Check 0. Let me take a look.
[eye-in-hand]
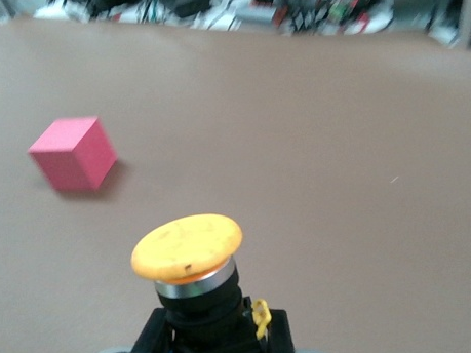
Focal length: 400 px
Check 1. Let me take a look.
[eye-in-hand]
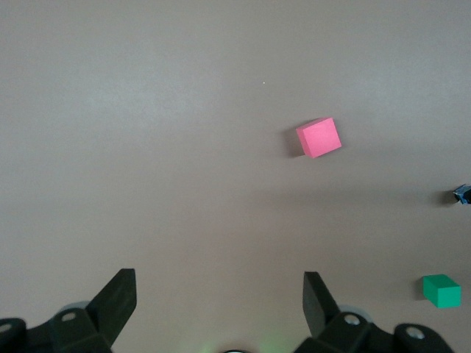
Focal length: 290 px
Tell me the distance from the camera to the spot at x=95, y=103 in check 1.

About 57.9 cm

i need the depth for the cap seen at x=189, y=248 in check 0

About 12.6 cm

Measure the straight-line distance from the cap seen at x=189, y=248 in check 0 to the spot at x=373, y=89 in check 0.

About 43.8 cm

